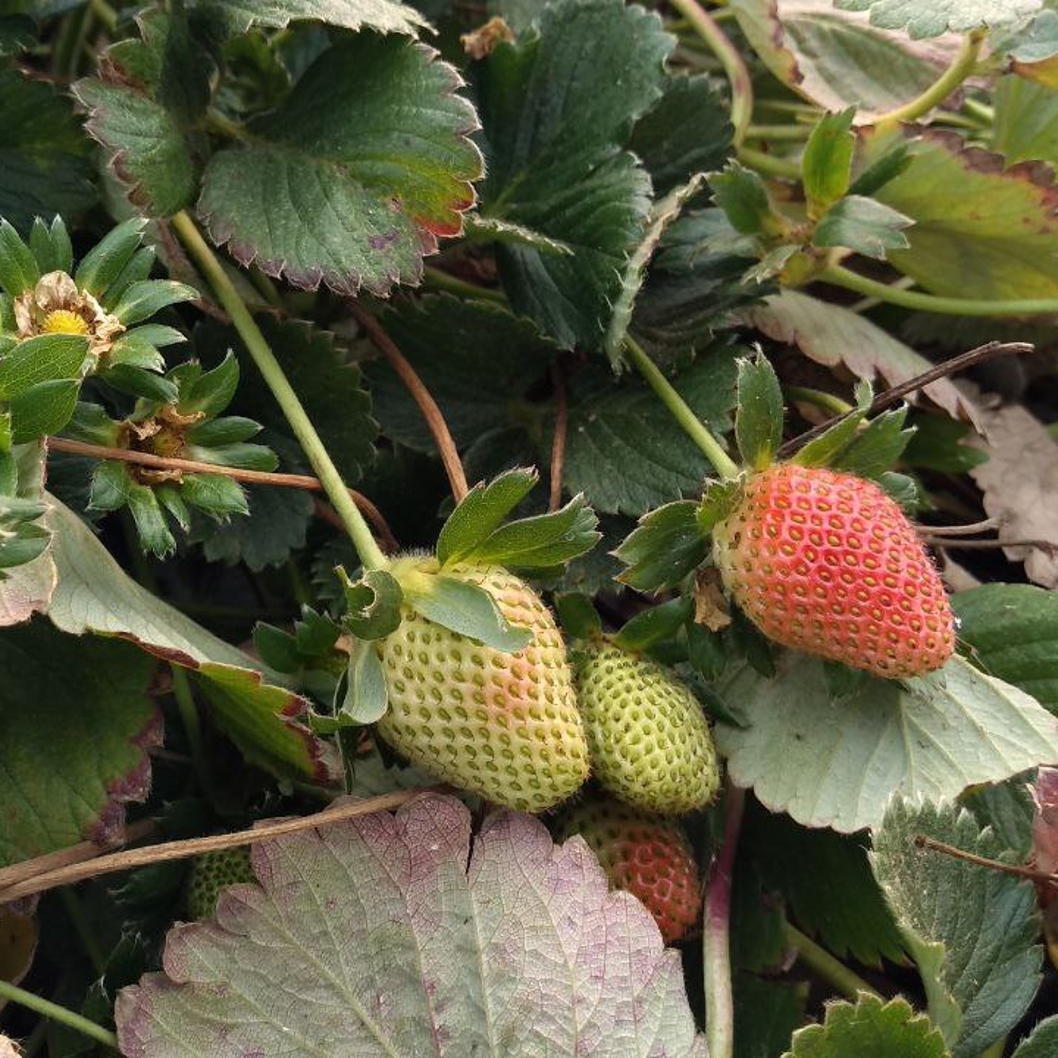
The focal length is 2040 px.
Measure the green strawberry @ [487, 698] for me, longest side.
about 34 mm
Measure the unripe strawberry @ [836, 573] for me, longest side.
about 33 mm
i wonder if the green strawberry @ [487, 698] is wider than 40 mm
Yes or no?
no
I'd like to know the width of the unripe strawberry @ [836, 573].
about 23 mm
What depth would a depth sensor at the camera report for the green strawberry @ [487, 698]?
about 238 mm
